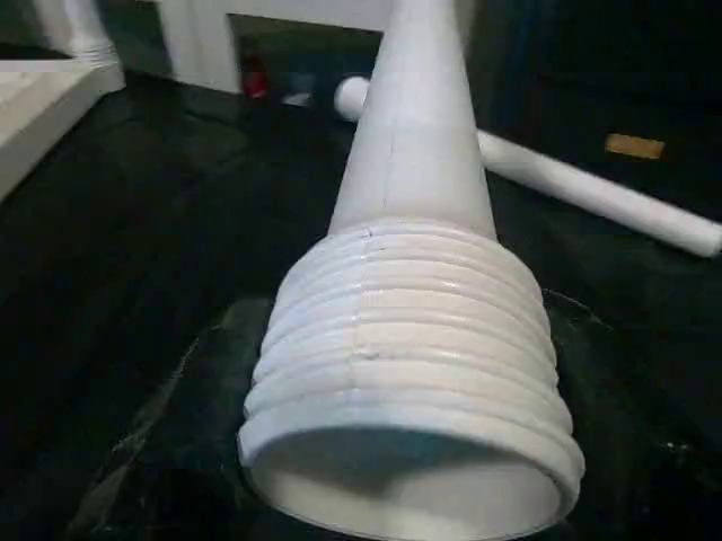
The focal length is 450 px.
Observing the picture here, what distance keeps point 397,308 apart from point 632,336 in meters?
0.253

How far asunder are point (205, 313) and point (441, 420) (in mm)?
227

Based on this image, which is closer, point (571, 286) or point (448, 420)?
point (448, 420)

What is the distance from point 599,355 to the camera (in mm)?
76

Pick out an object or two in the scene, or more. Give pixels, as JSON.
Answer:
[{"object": "white leg", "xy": [413, 225]}]

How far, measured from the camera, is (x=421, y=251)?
7.2 cm

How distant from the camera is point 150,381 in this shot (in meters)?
0.220

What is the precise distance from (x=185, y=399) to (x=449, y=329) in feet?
0.130

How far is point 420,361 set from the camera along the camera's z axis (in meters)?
0.059

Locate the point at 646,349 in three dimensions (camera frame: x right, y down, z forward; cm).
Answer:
(16.6, 4.3, 25.4)

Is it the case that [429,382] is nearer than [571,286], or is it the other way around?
[429,382]

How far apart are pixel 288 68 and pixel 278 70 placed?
1.5cm

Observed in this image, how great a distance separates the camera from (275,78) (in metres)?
0.633

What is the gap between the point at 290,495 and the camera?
0.074m

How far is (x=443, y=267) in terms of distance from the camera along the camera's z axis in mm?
71

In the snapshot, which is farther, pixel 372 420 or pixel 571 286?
pixel 571 286

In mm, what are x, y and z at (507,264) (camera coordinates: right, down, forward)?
(26, -2, 78)

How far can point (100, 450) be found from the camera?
0.191m
